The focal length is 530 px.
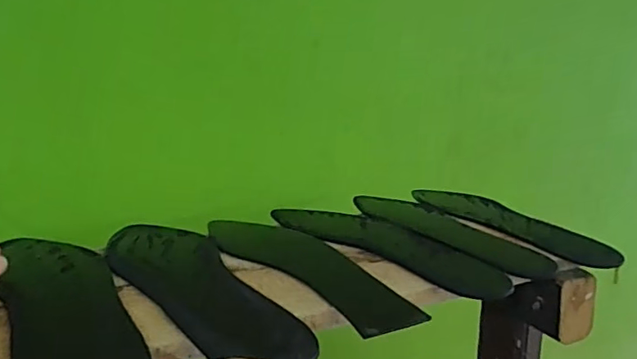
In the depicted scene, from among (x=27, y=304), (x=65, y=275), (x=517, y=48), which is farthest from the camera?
(x=517, y=48)

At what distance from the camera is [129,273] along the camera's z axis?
1.156 ft

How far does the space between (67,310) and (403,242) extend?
9.76 inches

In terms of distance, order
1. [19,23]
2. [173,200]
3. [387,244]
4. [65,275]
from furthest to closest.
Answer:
[173,200]
[19,23]
[387,244]
[65,275]

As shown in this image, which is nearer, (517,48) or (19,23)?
(19,23)

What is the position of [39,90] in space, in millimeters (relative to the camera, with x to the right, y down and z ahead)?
(-281, -89, 534)

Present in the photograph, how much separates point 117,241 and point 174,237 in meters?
0.043

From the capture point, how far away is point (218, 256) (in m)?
0.387

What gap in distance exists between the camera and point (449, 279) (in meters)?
0.369

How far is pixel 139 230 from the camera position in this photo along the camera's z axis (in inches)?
17.60

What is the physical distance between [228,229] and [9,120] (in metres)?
0.257

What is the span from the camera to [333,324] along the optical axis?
1.059 feet

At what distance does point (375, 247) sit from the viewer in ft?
1.360

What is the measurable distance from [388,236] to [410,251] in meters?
0.033

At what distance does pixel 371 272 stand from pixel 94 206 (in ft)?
1.090

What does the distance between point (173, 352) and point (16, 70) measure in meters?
0.386

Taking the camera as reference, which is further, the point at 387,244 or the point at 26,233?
the point at 26,233

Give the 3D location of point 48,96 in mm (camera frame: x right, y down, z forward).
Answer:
(-275, -85, 540)

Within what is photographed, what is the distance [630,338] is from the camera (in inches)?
46.63

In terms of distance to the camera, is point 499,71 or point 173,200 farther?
point 499,71

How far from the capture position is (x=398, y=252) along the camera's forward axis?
1.336 feet

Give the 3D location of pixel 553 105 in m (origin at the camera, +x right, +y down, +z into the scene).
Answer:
(0.358, -0.113, 0.806)

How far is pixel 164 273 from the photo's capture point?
0.353 meters
